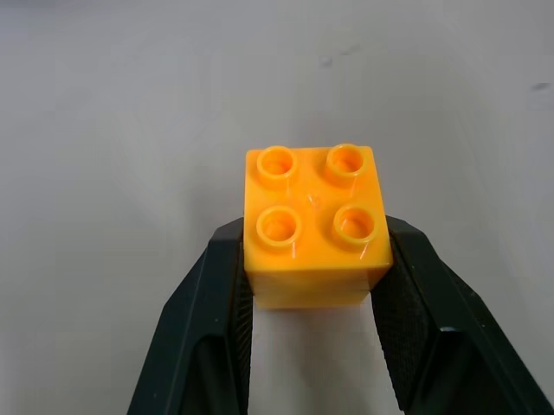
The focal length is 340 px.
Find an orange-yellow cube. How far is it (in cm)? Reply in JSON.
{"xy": [316, 237], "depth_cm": 7.5}
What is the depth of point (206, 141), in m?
0.148
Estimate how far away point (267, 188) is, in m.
0.082
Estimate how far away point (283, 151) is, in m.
0.083
